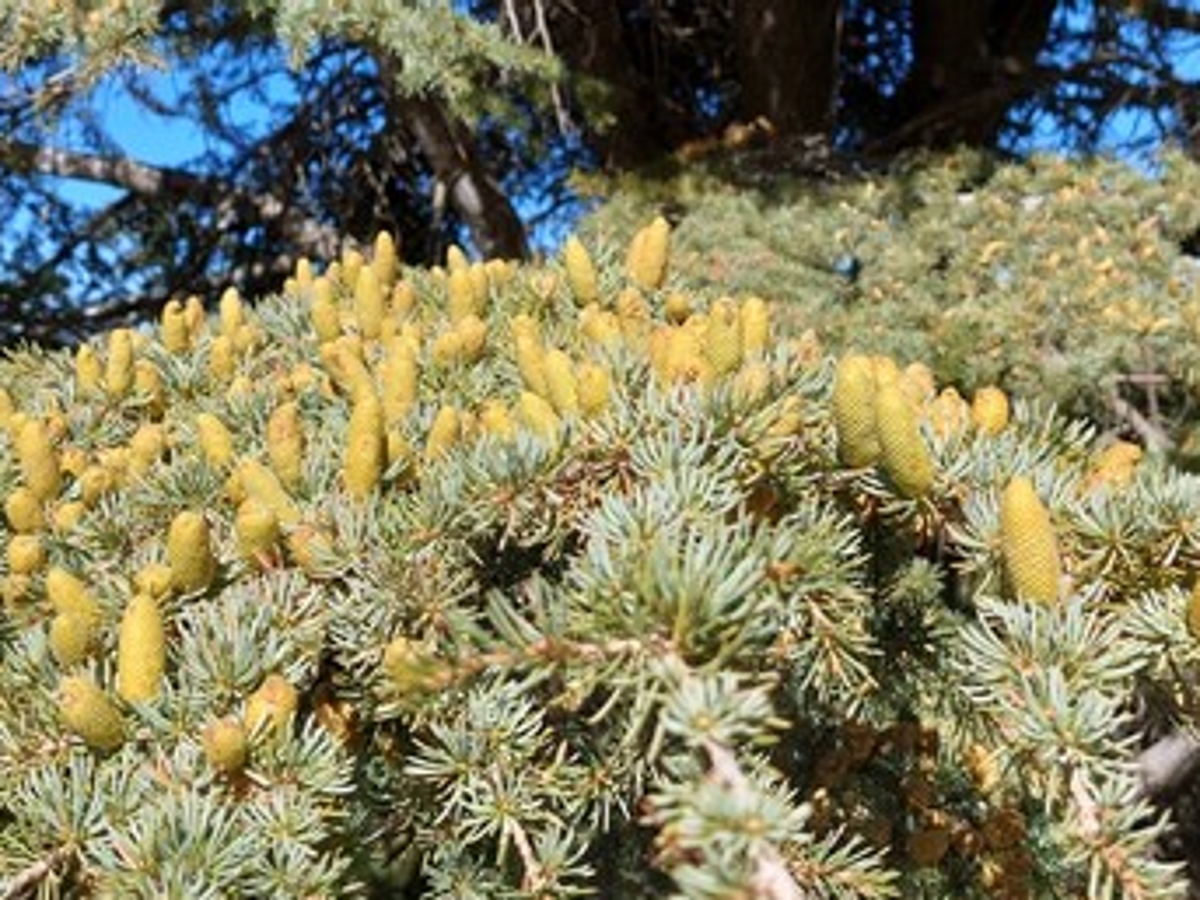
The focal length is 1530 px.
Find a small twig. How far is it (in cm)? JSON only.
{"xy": [764, 856], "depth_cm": 51.6}
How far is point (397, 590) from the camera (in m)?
0.642
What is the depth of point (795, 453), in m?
0.647
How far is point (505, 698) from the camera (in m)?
0.614
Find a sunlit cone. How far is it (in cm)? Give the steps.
Pixel: (1030, 544)
Edge pixels: (1016, 478), (1044, 604)
Size in the image = sqrt((1044 - 1016)**2 + (604 - 478)**2) = 129 px
Actual size ~ 5.1 cm
Depth = focal length * actual size / size in the image = 1530 * 5.1 / 129 = 60.5 cm
